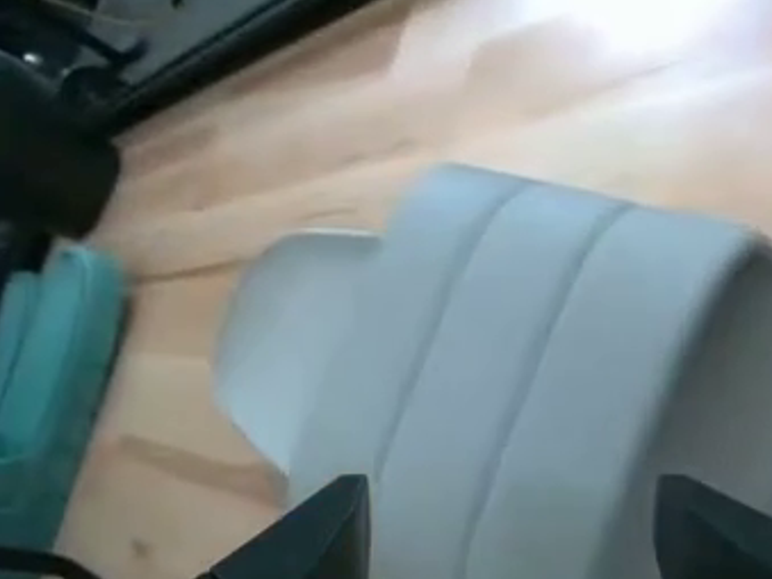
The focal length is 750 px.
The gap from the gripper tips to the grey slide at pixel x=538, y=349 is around 1.4 in.
